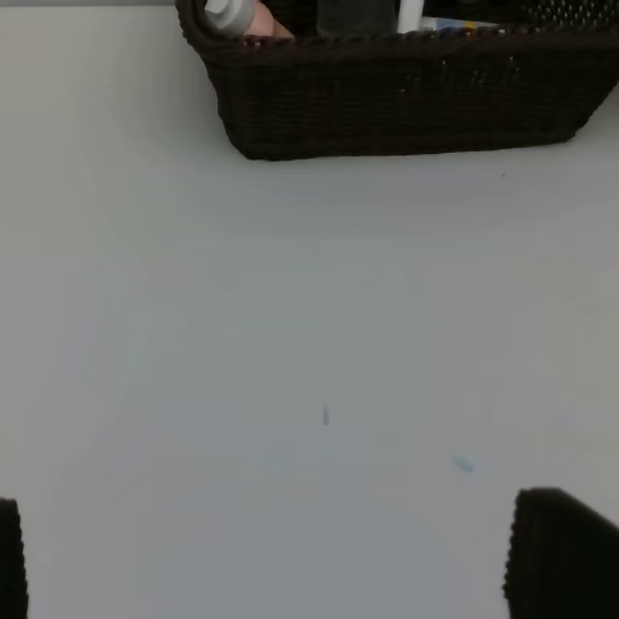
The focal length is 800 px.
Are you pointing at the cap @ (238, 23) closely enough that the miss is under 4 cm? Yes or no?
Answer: No.
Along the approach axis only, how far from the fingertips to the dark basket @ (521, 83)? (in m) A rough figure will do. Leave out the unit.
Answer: 0.37
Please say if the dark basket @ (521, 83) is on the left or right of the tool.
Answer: right
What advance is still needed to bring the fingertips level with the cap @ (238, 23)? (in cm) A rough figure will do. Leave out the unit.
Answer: 35
